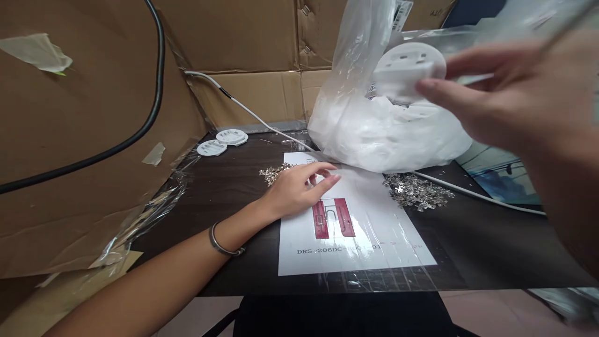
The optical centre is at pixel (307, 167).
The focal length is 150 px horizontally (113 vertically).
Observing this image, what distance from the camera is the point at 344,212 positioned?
0.251 m

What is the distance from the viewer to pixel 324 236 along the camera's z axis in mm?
223

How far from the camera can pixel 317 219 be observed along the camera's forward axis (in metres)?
0.241

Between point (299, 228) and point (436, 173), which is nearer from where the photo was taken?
point (299, 228)

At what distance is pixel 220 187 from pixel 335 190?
0.228 metres

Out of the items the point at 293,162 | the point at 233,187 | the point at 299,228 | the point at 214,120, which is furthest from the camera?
the point at 214,120

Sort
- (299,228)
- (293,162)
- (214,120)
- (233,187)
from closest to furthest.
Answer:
(299,228), (233,187), (293,162), (214,120)

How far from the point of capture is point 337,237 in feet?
0.727

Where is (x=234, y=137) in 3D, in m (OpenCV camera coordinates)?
(-0.191, -0.105, 0.385)

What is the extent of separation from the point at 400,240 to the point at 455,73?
0.267m

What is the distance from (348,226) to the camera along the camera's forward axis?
23.3 centimetres

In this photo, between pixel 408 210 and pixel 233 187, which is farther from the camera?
pixel 233 187

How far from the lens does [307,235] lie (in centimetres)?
22.4

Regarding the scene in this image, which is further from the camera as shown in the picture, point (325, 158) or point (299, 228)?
point (325, 158)

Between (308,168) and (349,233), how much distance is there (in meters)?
0.150

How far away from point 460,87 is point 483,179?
1.002 ft

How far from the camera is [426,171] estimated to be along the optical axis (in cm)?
32.6

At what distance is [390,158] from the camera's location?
27.6 centimetres

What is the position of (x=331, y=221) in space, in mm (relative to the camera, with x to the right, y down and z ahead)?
(39, 116, 239)

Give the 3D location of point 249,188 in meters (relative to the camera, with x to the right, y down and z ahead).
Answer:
(-0.115, 0.054, 0.291)

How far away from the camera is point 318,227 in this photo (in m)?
0.232

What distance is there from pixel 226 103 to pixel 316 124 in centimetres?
25.4

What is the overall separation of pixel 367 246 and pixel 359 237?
0.017 meters
